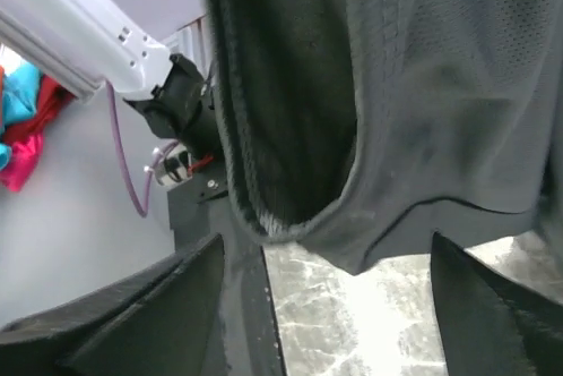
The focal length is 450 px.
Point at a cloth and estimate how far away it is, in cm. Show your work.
Position in the image: (27, 151)
Edges: (5, 185), (37, 134)
Apparent size = √((37 − 5)² + (185 − 134)²) = 60 px
Physical size ≈ 10.7 cm
Depth = focal length × physical size / apparent size = 450 × 10.7 / 60 = 80.2 cm
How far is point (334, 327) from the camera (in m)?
0.458
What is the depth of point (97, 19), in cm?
43.0
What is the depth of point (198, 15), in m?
0.801
